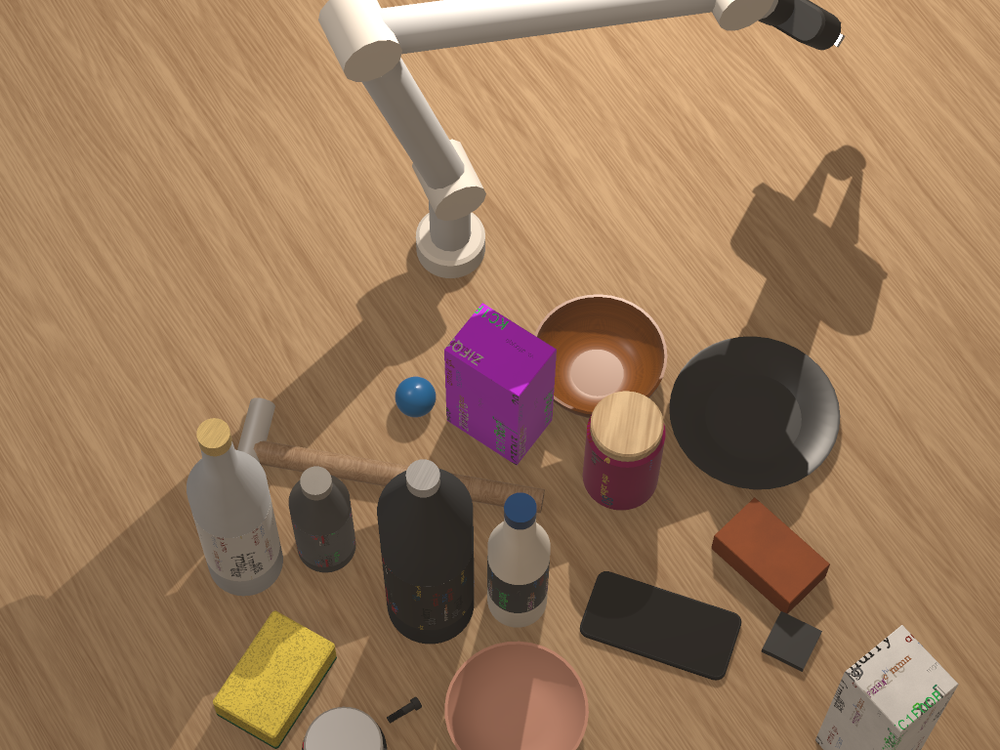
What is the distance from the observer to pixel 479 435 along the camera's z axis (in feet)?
7.533

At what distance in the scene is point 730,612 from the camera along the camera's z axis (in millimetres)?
2219

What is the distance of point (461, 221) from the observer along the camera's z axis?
232.7 centimetres

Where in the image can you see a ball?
[415,396]

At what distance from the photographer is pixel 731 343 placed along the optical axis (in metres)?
2.349

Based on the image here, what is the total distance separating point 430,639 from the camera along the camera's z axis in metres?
2.198

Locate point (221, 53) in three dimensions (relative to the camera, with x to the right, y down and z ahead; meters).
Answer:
(-0.319, -0.368, 2.533)

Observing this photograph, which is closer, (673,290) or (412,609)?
(412,609)

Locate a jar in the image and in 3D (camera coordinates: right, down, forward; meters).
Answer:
(623, 450), at (0.121, 0.074, 2.164)

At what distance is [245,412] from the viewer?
2326 mm

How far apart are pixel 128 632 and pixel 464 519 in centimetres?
41.6

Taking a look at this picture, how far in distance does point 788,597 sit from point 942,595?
0.166 metres

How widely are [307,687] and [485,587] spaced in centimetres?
21.3

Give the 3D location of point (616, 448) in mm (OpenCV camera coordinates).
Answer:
(114, 72, 2165)

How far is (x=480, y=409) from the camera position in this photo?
2.241 meters

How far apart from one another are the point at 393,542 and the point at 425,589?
0.091m

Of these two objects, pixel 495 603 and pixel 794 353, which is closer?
pixel 495 603

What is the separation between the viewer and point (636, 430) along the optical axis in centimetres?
217.4
